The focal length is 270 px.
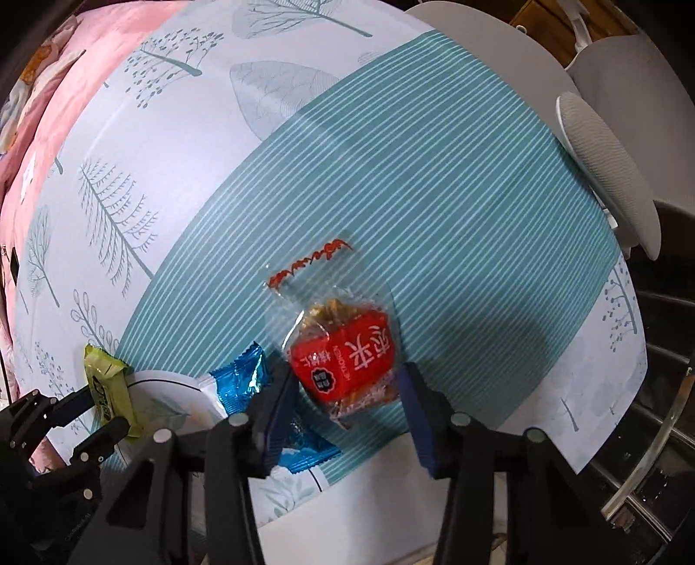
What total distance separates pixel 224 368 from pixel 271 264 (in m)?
0.06

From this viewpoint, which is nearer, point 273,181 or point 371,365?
point 371,365

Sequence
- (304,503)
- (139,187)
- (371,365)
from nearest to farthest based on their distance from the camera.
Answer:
(371,365), (139,187), (304,503)

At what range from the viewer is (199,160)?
125mm

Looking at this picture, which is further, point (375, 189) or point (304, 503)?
point (304, 503)

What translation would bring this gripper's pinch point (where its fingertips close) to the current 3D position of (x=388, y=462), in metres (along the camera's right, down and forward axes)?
(0.022, 0.060, 0.006)

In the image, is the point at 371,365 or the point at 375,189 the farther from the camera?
the point at 375,189

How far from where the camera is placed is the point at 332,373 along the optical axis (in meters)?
0.10

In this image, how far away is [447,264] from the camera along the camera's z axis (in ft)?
0.45

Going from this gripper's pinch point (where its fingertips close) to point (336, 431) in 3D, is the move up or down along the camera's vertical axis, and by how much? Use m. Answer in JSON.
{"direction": "down", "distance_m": 0.045}

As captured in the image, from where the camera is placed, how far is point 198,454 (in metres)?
0.06

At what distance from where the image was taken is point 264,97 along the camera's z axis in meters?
0.12

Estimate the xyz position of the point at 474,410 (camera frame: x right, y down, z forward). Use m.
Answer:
(0.083, 0.074, 0.153)

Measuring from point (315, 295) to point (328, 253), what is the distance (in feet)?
0.08

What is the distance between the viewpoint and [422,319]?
0.465 feet

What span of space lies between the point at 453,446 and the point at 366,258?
3.82 inches

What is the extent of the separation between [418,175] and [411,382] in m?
0.11

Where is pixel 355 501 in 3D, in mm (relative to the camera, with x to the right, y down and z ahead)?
(4, 117, 121)

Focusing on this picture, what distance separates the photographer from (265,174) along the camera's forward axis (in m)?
0.13

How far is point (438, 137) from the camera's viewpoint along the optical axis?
12.8cm

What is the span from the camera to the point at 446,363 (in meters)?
0.15

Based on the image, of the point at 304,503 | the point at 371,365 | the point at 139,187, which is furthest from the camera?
the point at 304,503

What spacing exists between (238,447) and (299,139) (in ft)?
0.48

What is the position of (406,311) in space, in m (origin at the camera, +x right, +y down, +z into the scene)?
(0.031, 0.007, 0.141)

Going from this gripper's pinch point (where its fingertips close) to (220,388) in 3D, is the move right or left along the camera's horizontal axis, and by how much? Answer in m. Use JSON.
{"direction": "left", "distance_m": 0.062}

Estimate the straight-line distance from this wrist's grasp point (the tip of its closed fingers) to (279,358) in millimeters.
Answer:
39

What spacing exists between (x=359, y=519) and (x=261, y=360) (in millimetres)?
100
